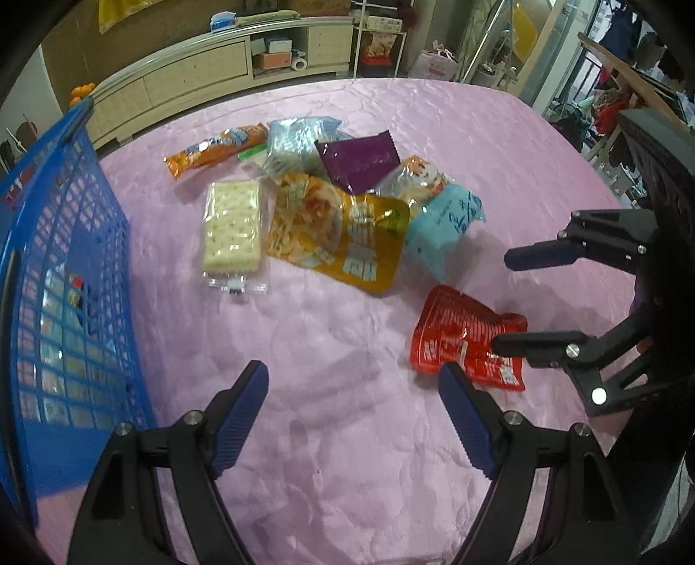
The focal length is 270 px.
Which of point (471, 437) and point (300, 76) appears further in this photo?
point (300, 76)

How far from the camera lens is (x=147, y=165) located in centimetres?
21.4

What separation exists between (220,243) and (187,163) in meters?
0.104

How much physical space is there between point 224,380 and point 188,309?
55mm

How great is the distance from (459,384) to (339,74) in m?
1.782

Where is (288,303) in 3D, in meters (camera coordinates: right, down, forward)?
(-0.039, 0.007, 0.163)

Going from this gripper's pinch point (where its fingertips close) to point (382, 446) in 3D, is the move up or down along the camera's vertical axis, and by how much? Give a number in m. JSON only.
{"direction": "down", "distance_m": 0.052}

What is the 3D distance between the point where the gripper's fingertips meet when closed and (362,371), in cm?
2.3

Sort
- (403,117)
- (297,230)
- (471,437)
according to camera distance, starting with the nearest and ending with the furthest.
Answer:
(471,437), (297,230), (403,117)

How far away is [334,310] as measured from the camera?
16.3 cm

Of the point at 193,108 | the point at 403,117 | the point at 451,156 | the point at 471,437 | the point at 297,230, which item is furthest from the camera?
the point at 193,108

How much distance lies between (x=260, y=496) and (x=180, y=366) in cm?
9.3

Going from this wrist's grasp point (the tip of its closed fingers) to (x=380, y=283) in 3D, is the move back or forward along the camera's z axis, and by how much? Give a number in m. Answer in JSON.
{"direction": "forward", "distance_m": 0.041}

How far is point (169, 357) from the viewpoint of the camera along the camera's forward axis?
0.138 meters

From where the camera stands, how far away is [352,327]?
0.525 ft

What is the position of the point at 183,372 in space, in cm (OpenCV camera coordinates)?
(-10.4, 5.0, 13.6)

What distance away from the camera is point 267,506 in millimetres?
108

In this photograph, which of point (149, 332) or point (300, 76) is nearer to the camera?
point (149, 332)

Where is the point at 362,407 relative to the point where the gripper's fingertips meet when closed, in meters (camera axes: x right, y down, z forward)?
(0.006, 0.030, 0.010)

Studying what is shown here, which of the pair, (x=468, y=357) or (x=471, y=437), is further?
(x=468, y=357)

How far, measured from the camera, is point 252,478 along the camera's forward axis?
11.5cm

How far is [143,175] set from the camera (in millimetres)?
206

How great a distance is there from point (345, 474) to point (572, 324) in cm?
22.0

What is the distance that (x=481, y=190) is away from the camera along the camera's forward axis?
0.756ft

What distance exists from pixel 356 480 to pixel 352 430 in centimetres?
3.1

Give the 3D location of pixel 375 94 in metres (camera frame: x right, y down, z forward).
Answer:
(0.035, -0.279, 0.302)

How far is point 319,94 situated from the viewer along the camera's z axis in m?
0.290
